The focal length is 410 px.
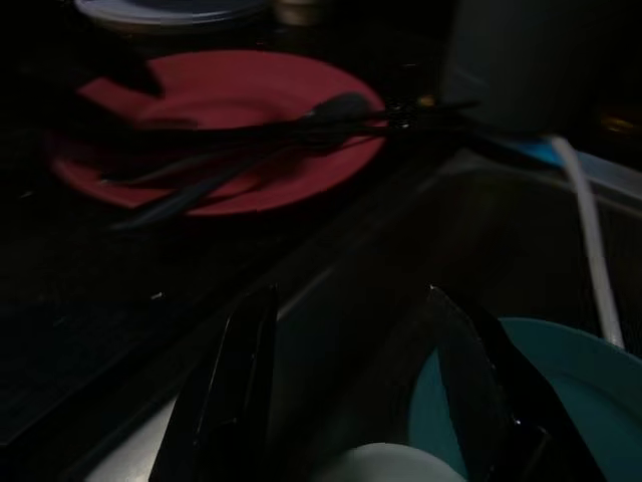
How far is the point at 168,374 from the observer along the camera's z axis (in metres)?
0.174

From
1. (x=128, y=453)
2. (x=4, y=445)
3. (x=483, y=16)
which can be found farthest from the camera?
(x=483, y=16)

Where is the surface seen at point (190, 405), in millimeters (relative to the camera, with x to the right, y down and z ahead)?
(-22, 29, 67)

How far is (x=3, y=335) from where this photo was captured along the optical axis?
0.160 m

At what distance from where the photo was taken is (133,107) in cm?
29.3

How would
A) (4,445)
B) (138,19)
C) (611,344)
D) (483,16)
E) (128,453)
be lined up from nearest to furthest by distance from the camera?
(4,445) → (128,453) → (611,344) → (483,16) → (138,19)

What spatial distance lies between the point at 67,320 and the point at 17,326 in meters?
0.018

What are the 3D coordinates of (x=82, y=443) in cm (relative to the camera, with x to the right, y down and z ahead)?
(-8.9, 7.9, 14.9)

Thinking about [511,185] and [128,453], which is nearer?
[128,453]

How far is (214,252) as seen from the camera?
0.669 feet

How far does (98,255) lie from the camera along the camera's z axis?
0.637 ft

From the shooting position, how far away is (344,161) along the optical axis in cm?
24.9

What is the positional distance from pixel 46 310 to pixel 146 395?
0.183 ft

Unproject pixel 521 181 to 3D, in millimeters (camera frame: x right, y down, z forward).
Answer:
(163, -42, 325)

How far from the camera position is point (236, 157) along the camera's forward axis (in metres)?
0.254

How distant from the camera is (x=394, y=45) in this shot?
432 mm

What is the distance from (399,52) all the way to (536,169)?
190mm

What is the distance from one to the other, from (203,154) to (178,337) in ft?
0.408

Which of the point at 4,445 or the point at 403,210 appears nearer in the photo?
the point at 4,445

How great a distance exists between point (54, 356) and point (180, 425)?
0.400 ft

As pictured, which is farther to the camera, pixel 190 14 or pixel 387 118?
pixel 190 14

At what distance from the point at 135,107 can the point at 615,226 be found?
36.3 cm

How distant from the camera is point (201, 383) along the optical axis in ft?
0.233
